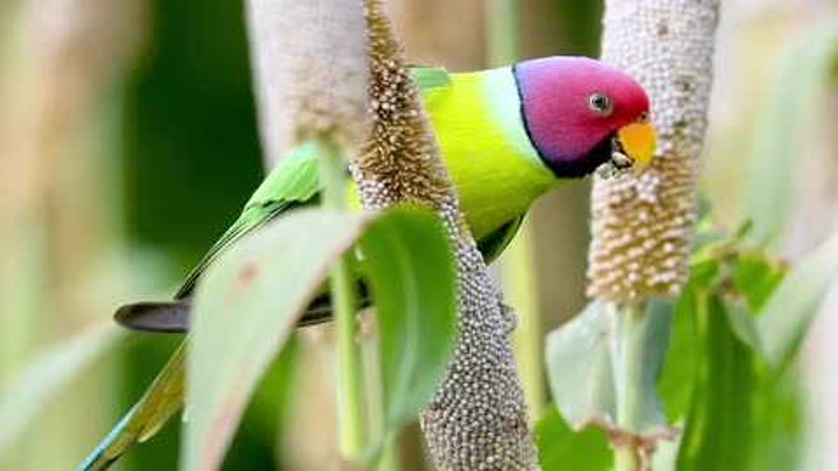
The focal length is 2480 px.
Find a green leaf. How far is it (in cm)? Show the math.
Location: (411, 309)
Edges: (411, 208), (411, 419)
Span in the image = 419 - 208 = 211 px
True span ≈ 6.3 cm
Distance = focal length · true span / span in the image = 2480 · 6.3 / 211 = 74.0 cm
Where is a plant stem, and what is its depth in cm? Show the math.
Location: (343, 316)
Edges: (325, 138), (357, 459)
Span in the image = √((357 - 325)² + (459 - 138)²) = 323 px
True span ≈ 9.1 cm
Distance = focal length · true span / span in the image = 2480 · 9.1 / 323 = 69.9 cm
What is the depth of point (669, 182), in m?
0.964
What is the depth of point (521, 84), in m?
1.025
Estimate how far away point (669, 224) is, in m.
0.955
